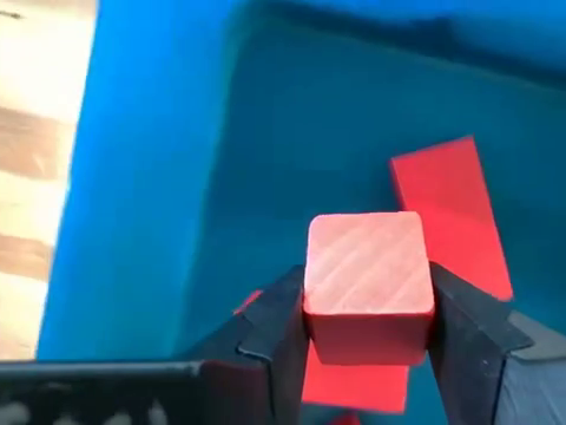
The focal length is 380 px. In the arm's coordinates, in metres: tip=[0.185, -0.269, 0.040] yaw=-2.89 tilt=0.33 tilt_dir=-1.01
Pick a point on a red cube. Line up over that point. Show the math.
Red cube: pixel (368, 283)
Going straight down, the gripper lands at: (366, 278)
Gap right in the image ~ 0.000 m
Gap up in the image ~ 0.003 m
Image right, in the arm's axes = (cos(yaw), sin(yaw)) = (cos(-2.89), sin(-2.89)) = (-0.969, -0.249)
Image up, in the arm's axes = (-sin(yaw), cos(yaw)) = (0.249, -0.969)
Move = gap right * image right + gap up * image up = 0.000 * (-0.969, -0.249) + 0.003 * (0.249, -0.969) = (0.001, -0.003) m
Target = tip + move = (0.185, -0.269) + (0.001, -0.003) = (0.186, -0.272) m
Length of the move = sqrt(0.001**2 + (-0.003)**2) = 0.003 m
Lined up to begin with (within 0.02 m)? 0.003 < 0.02, so yes
